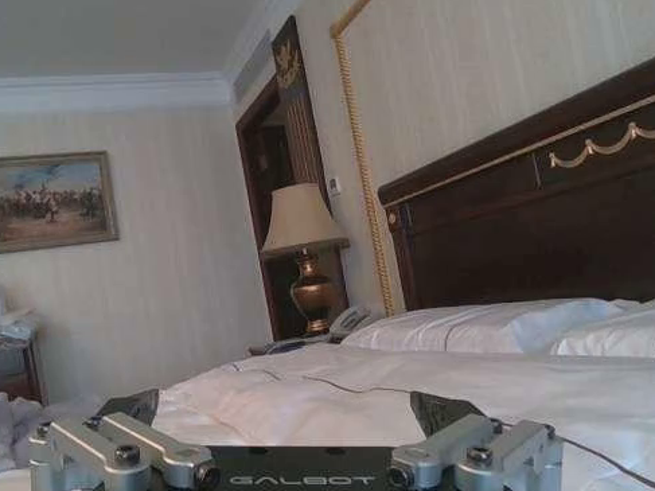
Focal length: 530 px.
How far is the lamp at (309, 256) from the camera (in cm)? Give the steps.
Physical span ≈ 60.0 cm
Edge pixels: (273, 191), (333, 300)
Span in pixels = √((333 − 273)² + (300 − 191)²) = 124 px
Depth = focal length × physical span ÷ span in pixels = 530 × 60.0 ÷ 124 = 256.5 cm
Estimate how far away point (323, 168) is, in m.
2.76
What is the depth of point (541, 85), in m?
1.47
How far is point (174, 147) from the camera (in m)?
3.76
